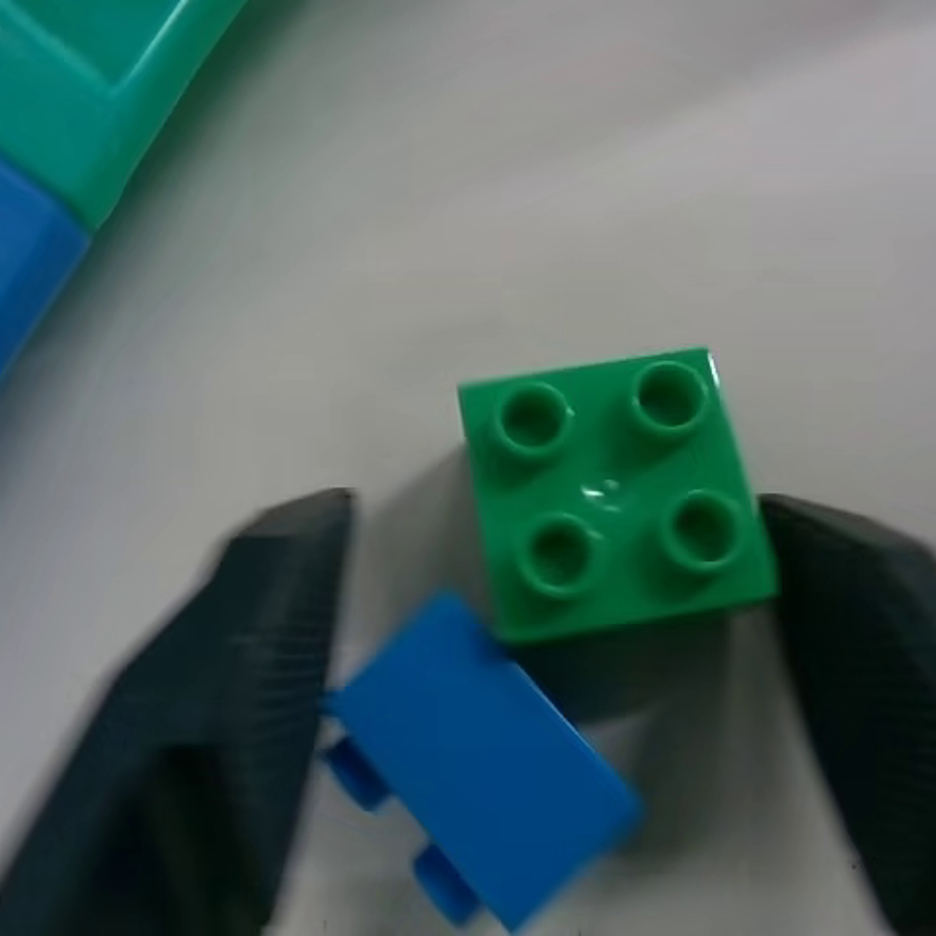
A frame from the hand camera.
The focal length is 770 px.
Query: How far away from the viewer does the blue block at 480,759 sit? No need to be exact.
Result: 3in.
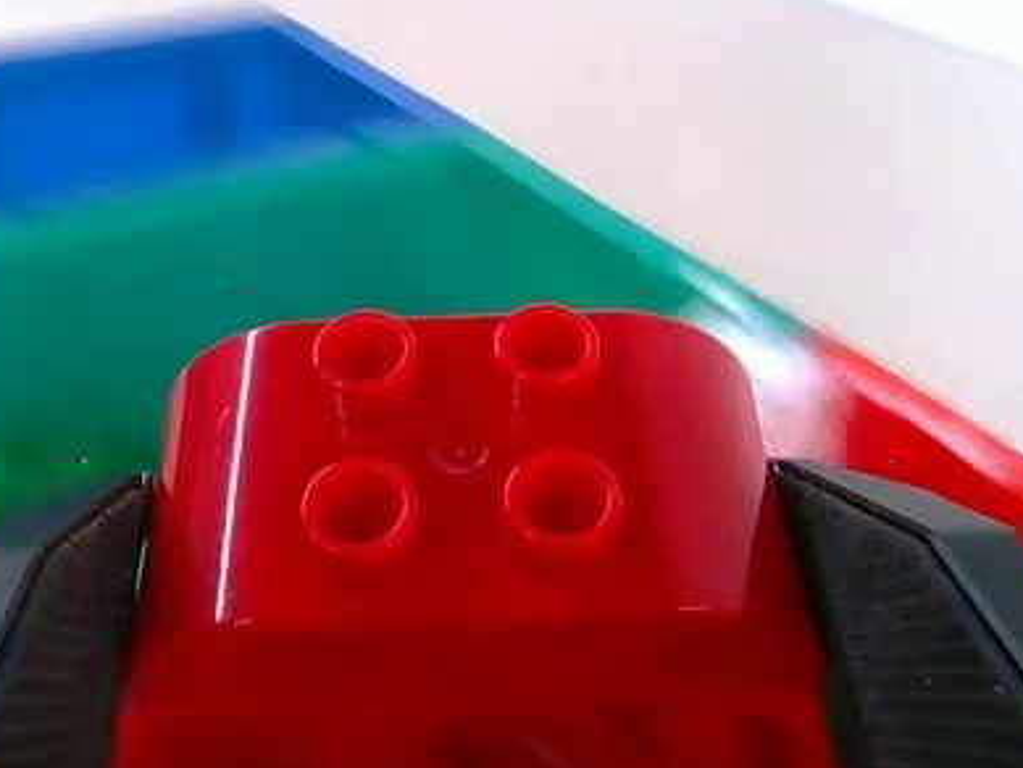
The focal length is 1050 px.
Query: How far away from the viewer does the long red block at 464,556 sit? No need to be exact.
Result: 3in.
